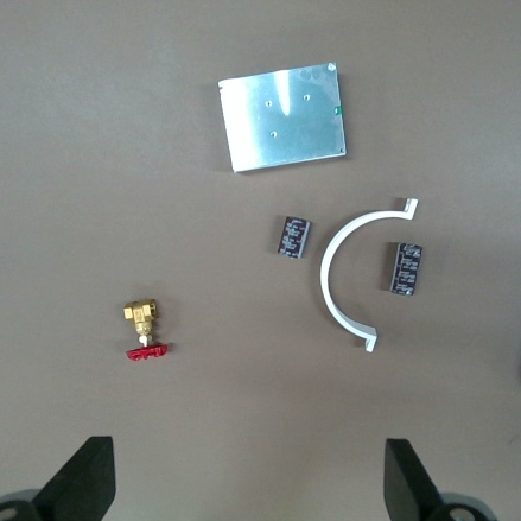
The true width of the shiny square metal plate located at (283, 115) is 5.1 inches.
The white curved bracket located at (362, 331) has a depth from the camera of 23.2 inches.
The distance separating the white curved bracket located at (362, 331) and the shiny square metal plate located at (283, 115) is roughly 11.0 inches.
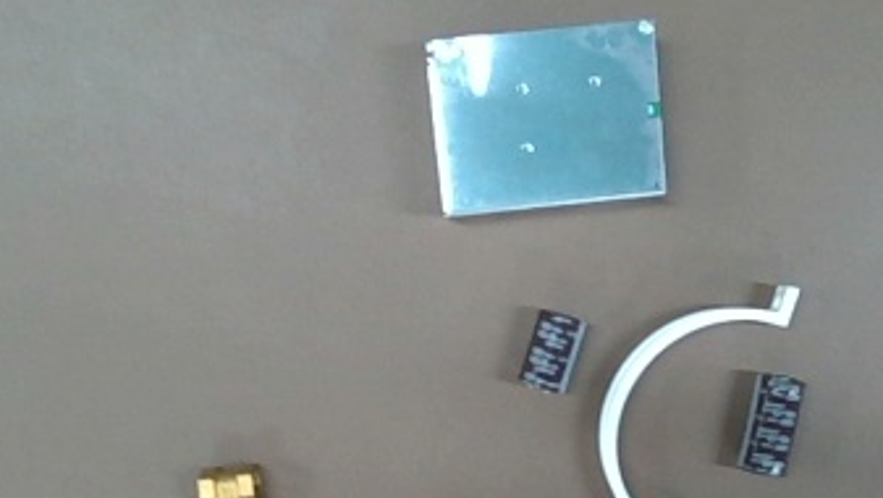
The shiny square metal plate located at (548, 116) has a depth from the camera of 22.9 inches.
